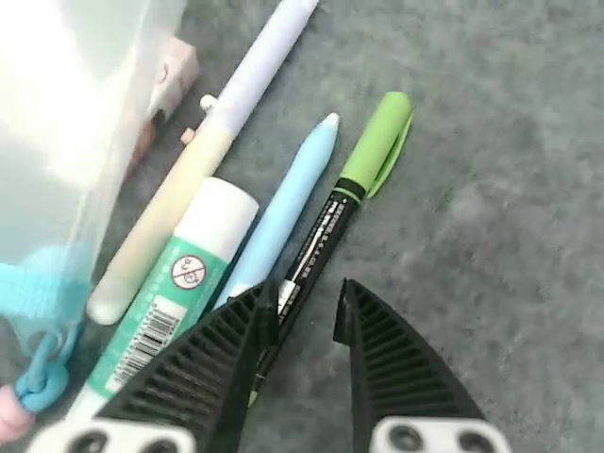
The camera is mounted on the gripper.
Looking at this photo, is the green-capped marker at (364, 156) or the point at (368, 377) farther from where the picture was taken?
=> My answer is the green-capped marker at (364, 156).
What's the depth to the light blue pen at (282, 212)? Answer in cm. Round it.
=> It's about 14 cm away.
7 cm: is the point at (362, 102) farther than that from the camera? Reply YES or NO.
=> YES
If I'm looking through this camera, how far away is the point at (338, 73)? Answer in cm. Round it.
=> 16 cm.
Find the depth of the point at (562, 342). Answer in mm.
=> Maybe 160 mm.
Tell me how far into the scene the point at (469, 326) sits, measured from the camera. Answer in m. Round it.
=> Close to 0.15 m.
